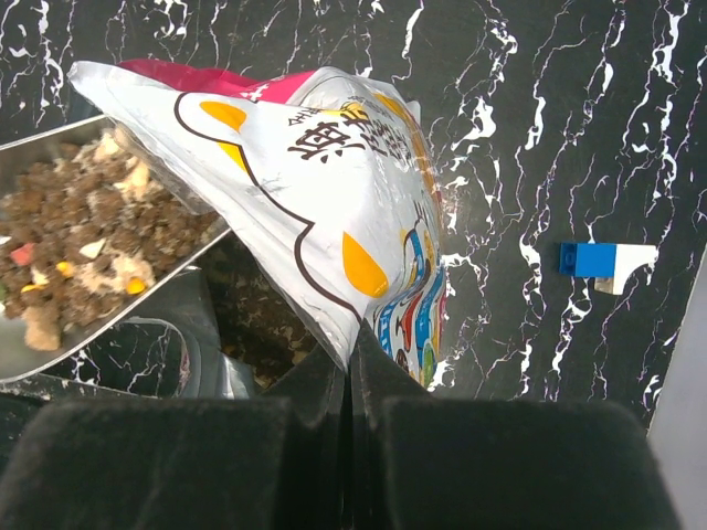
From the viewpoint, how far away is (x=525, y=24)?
16.37 inches

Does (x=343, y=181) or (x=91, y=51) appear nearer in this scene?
(x=343, y=181)

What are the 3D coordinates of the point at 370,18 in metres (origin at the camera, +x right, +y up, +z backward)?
(0.016, 0.240, -0.411)

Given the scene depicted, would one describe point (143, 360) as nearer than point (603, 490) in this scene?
No

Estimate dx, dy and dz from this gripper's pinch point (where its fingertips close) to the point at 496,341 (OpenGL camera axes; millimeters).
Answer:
(149, -55, -297)

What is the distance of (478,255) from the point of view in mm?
437

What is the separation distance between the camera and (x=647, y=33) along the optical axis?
42.0 cm

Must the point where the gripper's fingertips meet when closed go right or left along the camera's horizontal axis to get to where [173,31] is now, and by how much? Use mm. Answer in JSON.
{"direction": "left", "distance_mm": 169}

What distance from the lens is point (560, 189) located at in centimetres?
43.3

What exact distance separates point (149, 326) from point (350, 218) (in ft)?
1.193

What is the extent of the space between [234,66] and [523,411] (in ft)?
1.476

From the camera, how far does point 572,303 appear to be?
17.51 inches

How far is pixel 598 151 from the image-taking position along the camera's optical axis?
0.430 m

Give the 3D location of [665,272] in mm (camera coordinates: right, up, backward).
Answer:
(323, -3, -444)

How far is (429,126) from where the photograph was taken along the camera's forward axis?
0.423 m

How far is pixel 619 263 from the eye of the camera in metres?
0.409

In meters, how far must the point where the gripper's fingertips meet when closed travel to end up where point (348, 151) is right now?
0.066

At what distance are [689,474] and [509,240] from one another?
0.295 metres

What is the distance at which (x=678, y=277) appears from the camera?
17.52 inches

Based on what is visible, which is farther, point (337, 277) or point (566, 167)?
point (566, 167)

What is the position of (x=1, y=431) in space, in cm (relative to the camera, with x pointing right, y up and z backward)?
(-36.5, -16.7, -44.3)

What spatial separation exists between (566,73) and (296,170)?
0.388 m

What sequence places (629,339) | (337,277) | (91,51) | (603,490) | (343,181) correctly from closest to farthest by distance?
1. (603,490)
2. (337,277)
3. (343,181)
4. (91,51)
5. (629,339)

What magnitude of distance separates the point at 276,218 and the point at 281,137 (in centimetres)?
4.4

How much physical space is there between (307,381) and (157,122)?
123 mm

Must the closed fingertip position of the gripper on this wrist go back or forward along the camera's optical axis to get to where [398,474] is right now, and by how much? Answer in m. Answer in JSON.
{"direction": "back", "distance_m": 0.117}

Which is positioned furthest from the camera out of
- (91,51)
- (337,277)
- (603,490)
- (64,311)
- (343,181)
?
(91,51)
